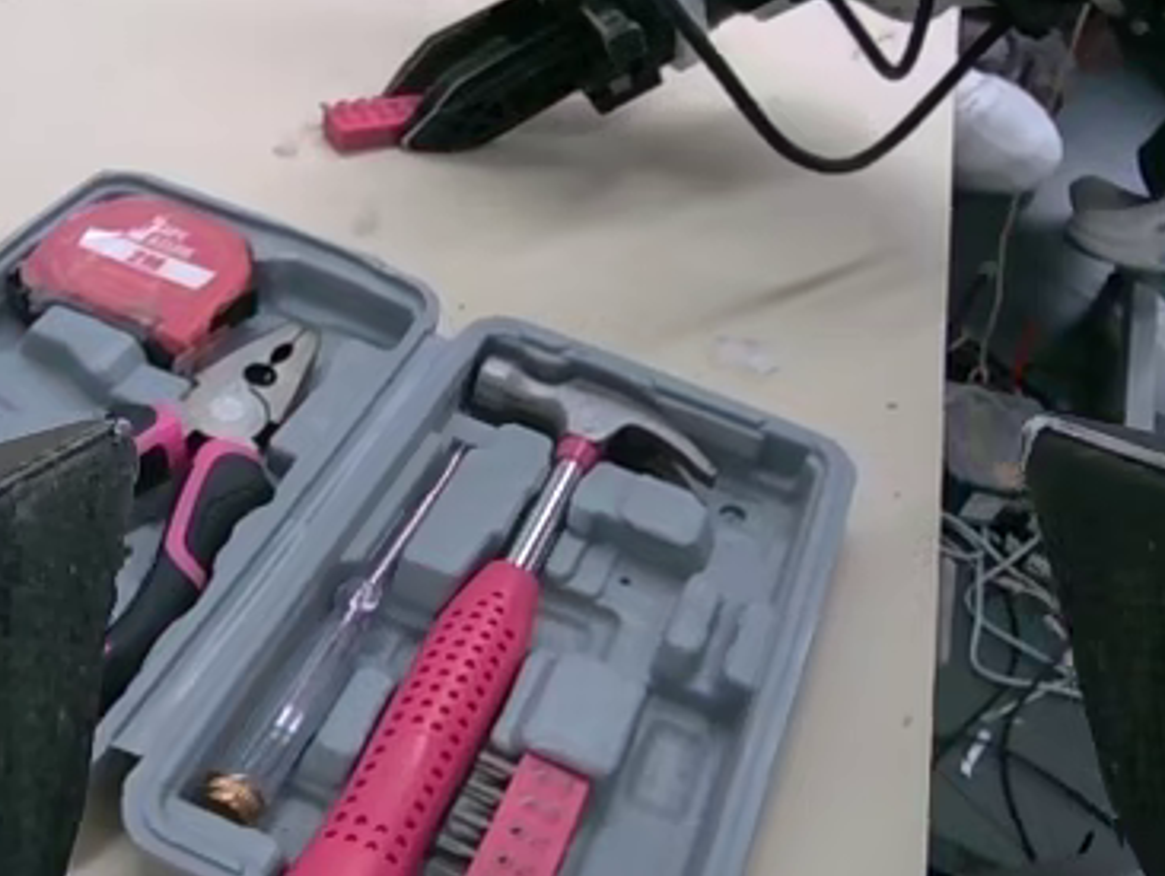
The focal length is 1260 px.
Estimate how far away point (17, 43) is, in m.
0.49
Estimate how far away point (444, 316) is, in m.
0.41
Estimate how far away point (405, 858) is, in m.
0.25
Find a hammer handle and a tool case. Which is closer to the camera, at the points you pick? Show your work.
Hammer handle: at (361, 864), depth ≈ 24.3 cm
Tool case: at (657, 683), depth ≈ 30.2 cm
Compare the depths: 24.3 < 30.2
Closer to the camera: hammer handle
